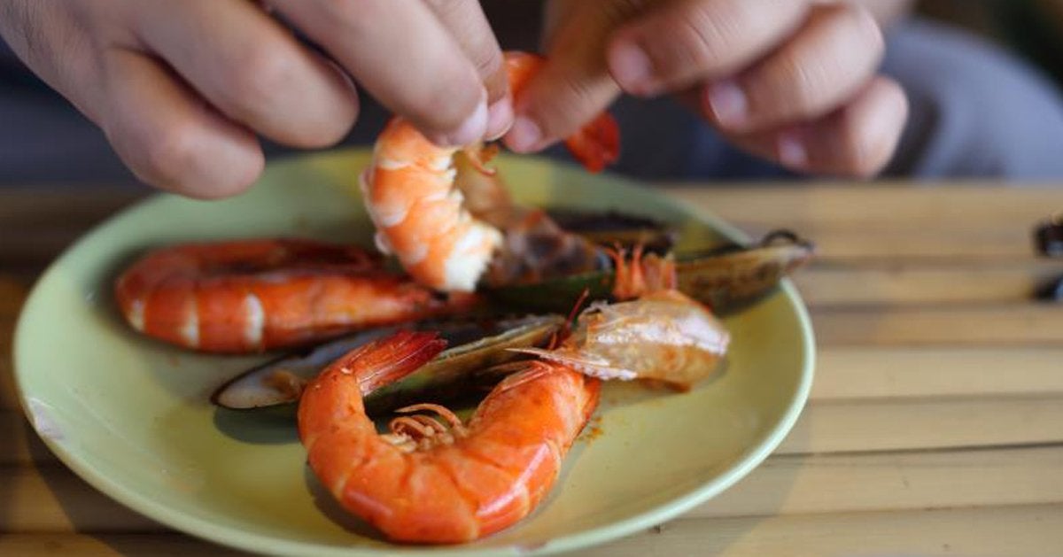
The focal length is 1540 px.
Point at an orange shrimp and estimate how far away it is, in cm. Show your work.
Location: (267, 293)
Edges: (115, 293), (472, 297)
Size in pixels = sqrt((472 - 115)**2 + (297 - 293)**2) = 357 px
True size ~ 7.9 cm
Depth = focal length * true size / size in pixels = 1540 * 7.9 / 357 = 34.1 cm
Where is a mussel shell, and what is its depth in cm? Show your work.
Location: (411, 386)
Edges: (211, 398), (558, 328)
Size in pixels = sqrt((558 - 211)**2 + (398 - 328)**2) = 354 px
True size ~ 7.2 cm
Depth = focal length * true size / size in pixels = 1540 * 7.2 / 354 = 31.3 cm
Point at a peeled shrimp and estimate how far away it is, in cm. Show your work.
Location: (440, 205)
Edges: (376, 243), (608, 115)
Size in pixels = sqrt((608 - 376)**2 + (243 - 115)**2) = 265 px
True size ~ 5.8 cm
Depth = focal length * true size / size in pixels = 1540 * 5.8 / 265 = 33.7 cm
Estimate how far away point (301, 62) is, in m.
0.27
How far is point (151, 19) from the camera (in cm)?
27.4
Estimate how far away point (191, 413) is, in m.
0.31
